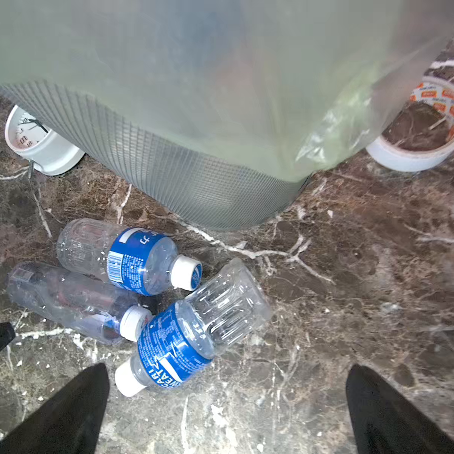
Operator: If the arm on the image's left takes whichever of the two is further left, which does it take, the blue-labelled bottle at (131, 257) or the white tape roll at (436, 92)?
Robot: the blue-labelled bottle
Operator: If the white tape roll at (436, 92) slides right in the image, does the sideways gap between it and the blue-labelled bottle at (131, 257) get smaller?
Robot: no
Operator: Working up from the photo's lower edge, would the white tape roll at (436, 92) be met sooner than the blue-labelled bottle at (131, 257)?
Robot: no
